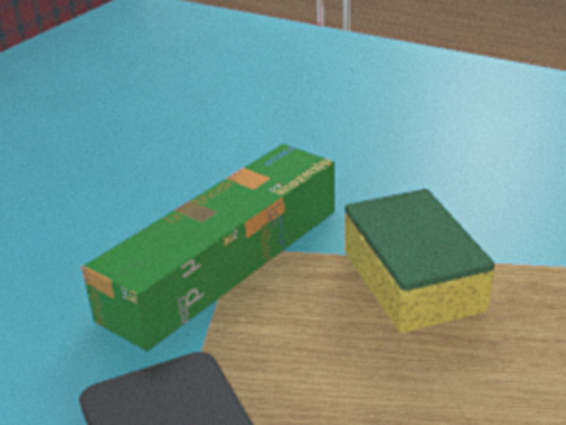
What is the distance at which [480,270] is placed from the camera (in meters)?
0.47

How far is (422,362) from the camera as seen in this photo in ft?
1.50

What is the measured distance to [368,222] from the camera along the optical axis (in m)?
0.51

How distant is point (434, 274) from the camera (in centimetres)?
46.4

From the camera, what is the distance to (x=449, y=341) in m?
0.47

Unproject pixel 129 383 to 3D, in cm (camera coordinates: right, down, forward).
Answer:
(-8.2, 9.2, 44.0)

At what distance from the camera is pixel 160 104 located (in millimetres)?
753

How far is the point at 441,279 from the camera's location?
0.46m

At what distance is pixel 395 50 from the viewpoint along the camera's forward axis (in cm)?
84.6
